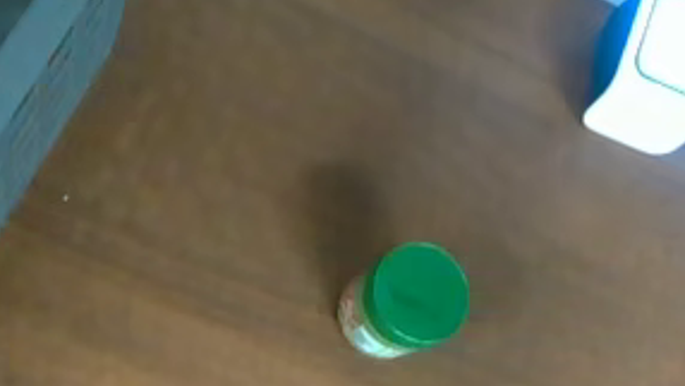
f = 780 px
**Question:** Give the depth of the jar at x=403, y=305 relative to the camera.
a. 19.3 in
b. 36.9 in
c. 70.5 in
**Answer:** a

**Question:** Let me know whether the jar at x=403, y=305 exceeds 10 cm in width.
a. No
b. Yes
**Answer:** a

